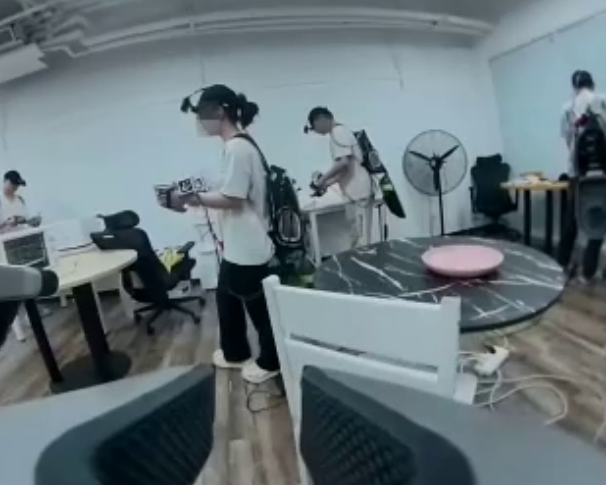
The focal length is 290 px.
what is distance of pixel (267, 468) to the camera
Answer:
~101 cm
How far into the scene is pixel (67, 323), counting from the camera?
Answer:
~235 cm
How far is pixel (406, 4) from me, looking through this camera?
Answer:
~311 cm
